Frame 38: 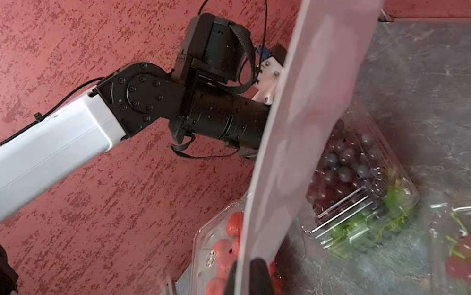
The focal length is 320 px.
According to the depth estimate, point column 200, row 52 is 13.5 inches from the camera.
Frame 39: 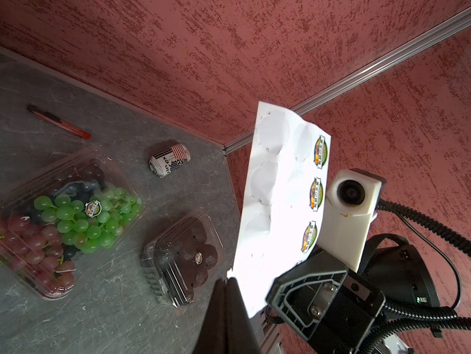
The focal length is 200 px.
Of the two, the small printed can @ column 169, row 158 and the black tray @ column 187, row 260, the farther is the small printed can.
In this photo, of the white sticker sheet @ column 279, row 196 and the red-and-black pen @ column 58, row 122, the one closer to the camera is the white sticker sheet.
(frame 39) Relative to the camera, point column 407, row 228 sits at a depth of 25.3 inches.
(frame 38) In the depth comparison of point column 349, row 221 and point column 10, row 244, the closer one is point column 349, row 221.
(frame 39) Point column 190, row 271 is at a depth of 16.4 inches.
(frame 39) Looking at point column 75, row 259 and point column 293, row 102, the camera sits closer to point column 75, row 259.
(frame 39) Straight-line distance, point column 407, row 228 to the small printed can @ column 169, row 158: 29.6 inches.
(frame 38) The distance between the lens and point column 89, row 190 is 25.3 inches.
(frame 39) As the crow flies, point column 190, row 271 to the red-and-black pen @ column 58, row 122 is 14.8 inches.
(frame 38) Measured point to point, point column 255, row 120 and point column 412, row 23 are 17.2 inches apart.
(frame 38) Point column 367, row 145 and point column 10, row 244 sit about 25.7 inches from each other.
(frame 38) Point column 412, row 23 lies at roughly 23.3 inches from the camera.
